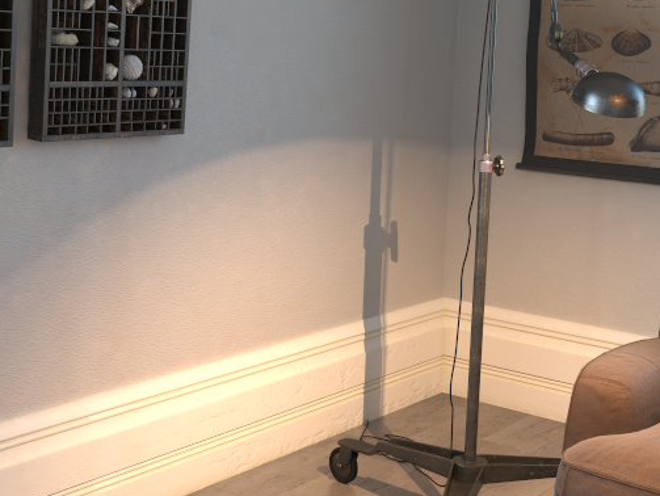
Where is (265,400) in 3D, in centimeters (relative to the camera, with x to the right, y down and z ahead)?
(-20, 46, 359)

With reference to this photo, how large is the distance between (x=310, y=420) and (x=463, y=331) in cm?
81

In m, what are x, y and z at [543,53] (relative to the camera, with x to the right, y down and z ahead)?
(0.74, -0.67, 3.97)

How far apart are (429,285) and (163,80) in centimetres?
162

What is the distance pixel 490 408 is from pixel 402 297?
52 centimetres

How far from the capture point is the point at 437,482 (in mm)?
3518

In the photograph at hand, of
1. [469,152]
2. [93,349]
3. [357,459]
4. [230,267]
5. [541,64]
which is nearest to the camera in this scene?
[93,349]

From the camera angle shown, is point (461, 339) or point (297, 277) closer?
point (297, 277)

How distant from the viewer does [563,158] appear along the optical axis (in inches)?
157

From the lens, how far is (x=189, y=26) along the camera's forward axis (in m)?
3.07

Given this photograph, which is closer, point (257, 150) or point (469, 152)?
point (257, 150)

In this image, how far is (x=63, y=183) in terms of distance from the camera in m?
2.91

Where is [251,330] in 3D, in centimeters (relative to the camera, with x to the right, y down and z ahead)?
(-24, 25, 355)

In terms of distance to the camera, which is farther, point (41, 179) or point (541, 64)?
point (541, 64)

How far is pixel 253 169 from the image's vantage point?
11.4 feet

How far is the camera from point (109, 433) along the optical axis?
311 cm

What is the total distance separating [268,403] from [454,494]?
0.79m

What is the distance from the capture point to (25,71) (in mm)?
2772

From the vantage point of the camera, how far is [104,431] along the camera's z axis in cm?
310

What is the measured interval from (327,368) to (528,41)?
52.1 inches

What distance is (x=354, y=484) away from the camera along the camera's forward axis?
3.48 meters

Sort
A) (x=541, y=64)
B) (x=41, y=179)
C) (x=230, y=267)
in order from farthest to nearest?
(x=541, y=64) → (x=230, y=267) → (x=41, y=179)

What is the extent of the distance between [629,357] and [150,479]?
134 centimetres
